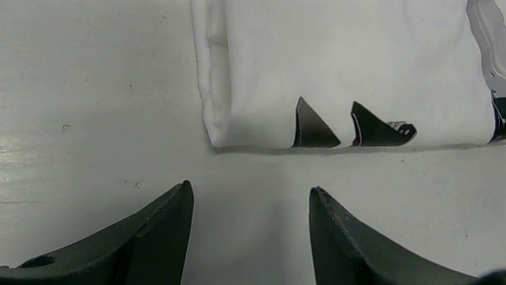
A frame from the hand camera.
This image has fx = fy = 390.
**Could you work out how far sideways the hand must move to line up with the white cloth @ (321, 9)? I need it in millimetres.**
Close to 30 millimetres right.

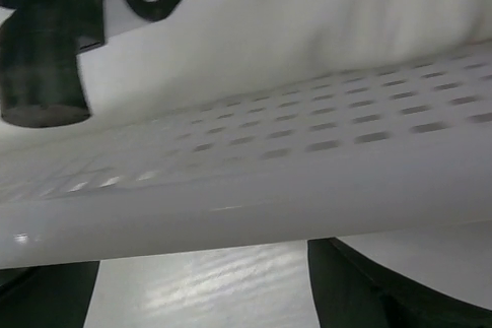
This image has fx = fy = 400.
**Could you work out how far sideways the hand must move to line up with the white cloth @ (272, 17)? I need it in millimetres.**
Close to 28 millimetres right.

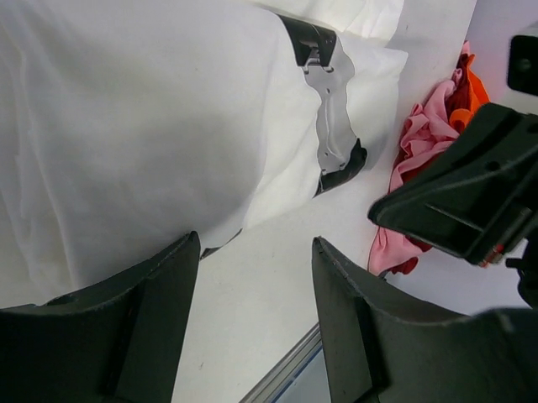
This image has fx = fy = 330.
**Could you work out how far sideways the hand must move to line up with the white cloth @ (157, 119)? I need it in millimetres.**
Close to 34 millimetres left.

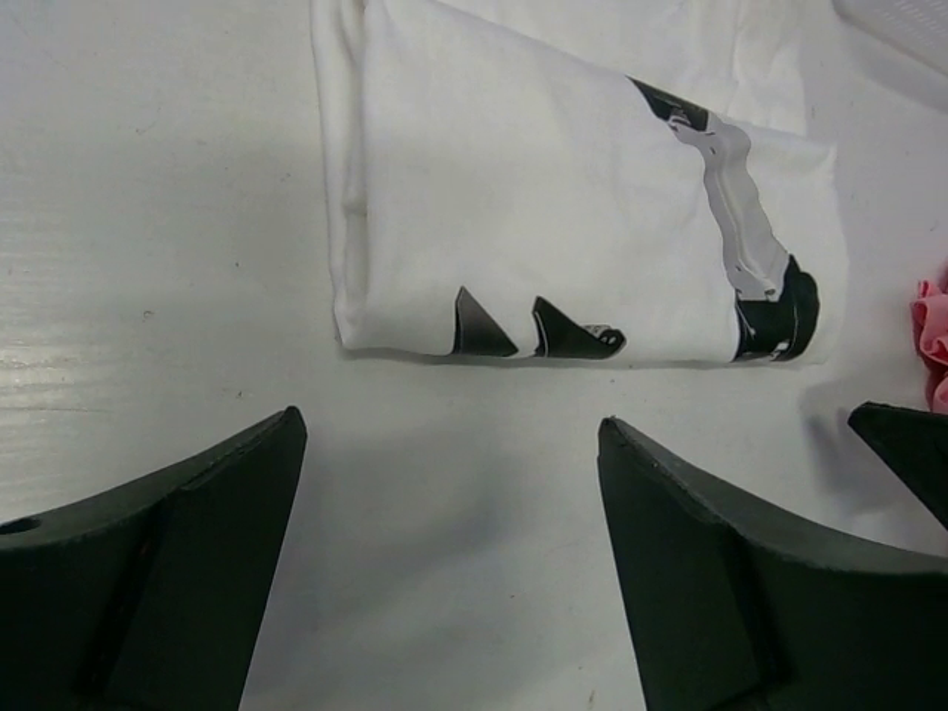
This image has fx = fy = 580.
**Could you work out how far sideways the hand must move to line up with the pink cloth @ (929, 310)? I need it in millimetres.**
Close to 332 millimetres right.

